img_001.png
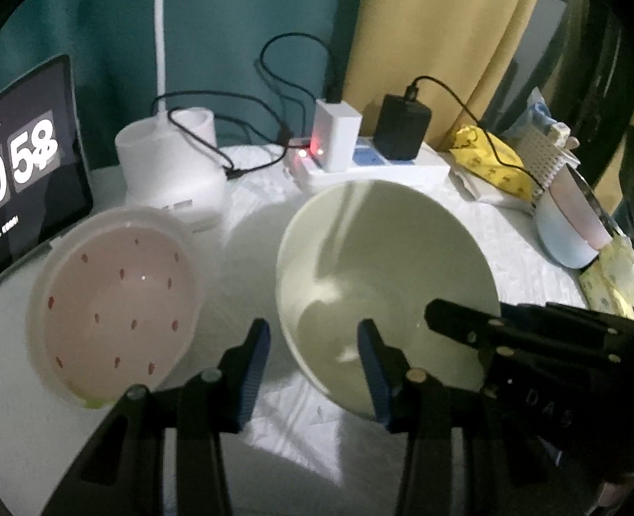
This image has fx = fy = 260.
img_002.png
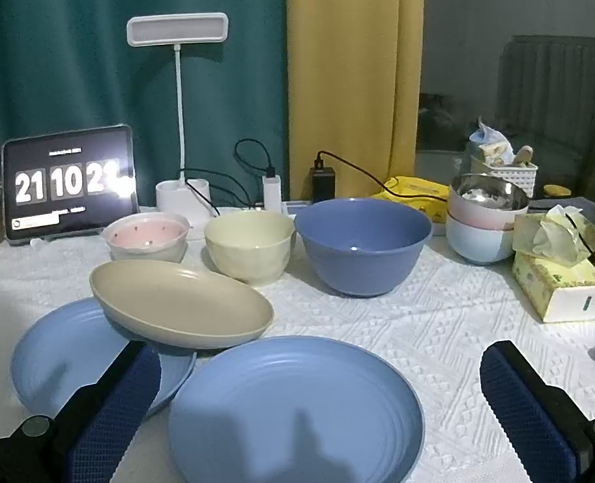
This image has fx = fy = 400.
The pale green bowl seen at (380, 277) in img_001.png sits 17.3 cm from the camera.
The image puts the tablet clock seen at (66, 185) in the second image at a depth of 58.6 cm.
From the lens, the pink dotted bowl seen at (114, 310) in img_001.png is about 13.4 cm away.
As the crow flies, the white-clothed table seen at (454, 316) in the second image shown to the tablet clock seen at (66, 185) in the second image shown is 61.0 cm.
